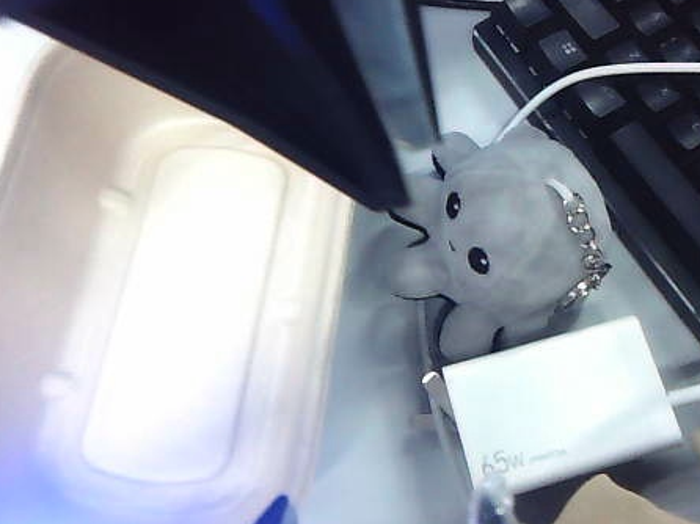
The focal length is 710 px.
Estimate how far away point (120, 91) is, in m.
0.265
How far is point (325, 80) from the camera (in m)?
0.137
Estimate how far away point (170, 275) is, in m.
0.262
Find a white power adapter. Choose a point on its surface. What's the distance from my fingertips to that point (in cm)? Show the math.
Where the fingertips would meet: pixel (383, 501), depth ≈ 9.6 cm
White power adapter: pixel (551, 410), depth ≈ 22.4 cm
Ahead = object depth - fingertip depth = 22.4 - 9.6 = 12.8 cm
Right of the fingertips ≈ 4.1 cm
Down from the fingertips ≈ 2.1 cm
Straight-line distance = sqrt(ahead^2 + right^2 + down^2) = sqrt(12.8^2 + 4.1^2 + 2.1^2) = 13.6 cm
